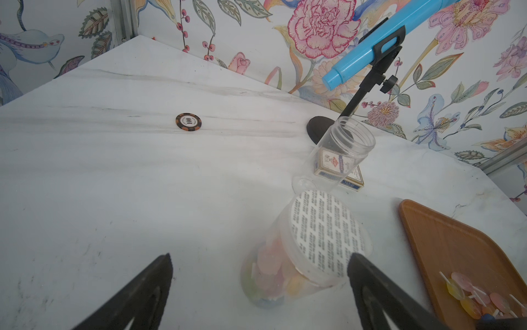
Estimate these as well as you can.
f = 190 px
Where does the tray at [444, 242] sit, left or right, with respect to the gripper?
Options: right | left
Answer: right
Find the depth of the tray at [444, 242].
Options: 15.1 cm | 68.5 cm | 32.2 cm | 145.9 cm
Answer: 32.2 cm
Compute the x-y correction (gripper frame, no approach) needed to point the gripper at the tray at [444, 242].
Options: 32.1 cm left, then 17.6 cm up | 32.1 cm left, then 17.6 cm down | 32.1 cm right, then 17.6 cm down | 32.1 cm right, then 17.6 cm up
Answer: 32.1 cm right, then 17.6 cm down
